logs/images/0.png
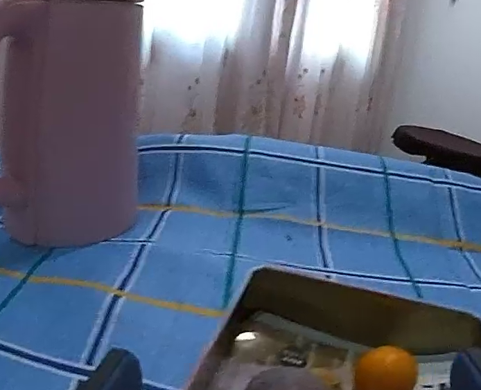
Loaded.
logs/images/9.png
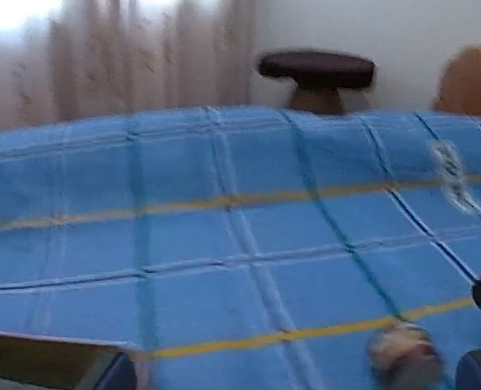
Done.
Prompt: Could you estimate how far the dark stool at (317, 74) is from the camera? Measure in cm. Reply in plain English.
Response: Approximately 196.5 cm.

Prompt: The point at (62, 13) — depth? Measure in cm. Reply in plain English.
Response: About 119.5 cm from the camera.

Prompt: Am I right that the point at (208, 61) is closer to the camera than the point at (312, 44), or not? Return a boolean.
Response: true

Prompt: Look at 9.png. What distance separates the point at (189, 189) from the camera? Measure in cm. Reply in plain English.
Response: I'd estimate 37.6 cm.

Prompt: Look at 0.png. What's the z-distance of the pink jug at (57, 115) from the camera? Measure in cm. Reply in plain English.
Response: 30.9 cm from the camera.

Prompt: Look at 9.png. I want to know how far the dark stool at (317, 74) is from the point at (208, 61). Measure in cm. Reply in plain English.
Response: roughly 54.6 cm

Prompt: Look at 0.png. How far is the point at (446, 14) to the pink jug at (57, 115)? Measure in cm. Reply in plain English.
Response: Around 260.9 cm.

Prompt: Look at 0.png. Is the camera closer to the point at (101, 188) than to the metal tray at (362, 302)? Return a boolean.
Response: false

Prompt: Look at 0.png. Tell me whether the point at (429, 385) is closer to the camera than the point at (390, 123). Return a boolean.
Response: true

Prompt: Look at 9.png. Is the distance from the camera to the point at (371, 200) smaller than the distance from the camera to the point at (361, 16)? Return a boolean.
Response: true

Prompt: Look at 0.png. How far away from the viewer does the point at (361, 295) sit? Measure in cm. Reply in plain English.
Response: Estimated at 24.1 cm.

